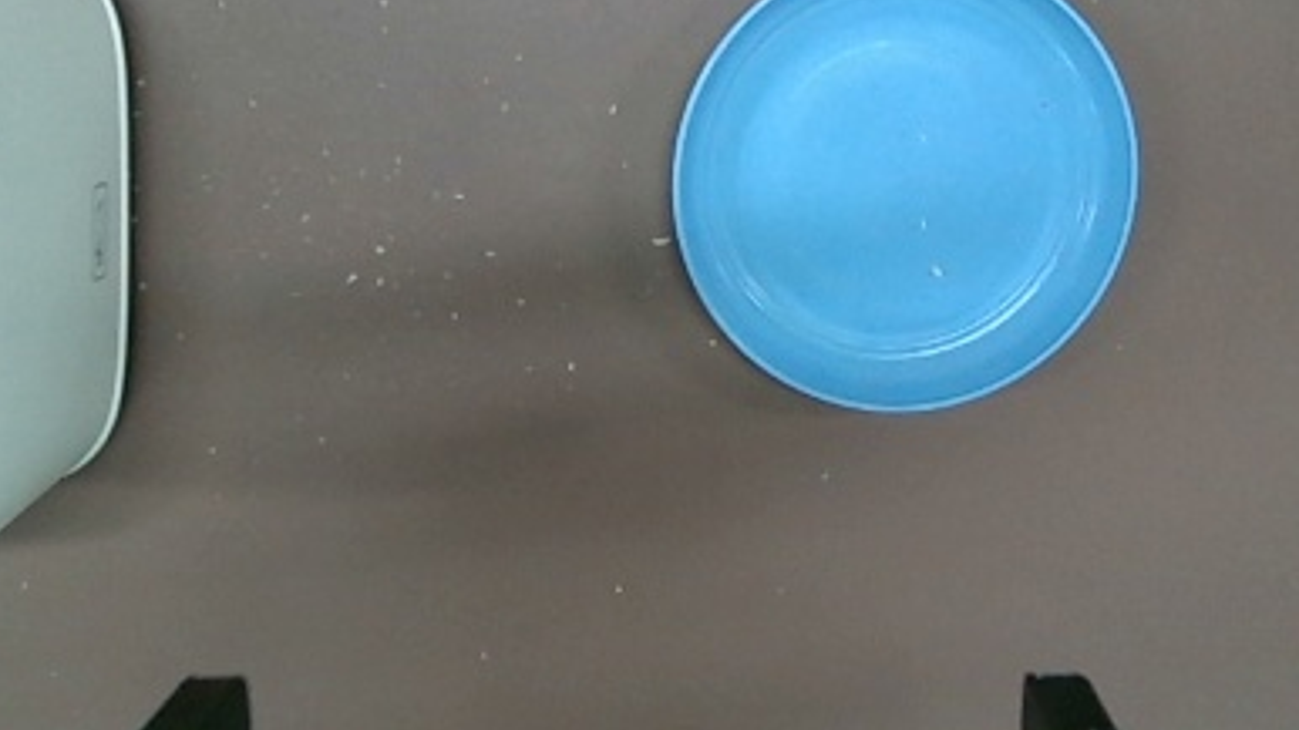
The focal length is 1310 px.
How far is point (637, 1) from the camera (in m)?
0.55
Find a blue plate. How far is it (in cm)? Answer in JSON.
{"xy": [903, 142], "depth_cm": 56.2}
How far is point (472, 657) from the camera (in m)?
0.59
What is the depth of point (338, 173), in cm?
54.8
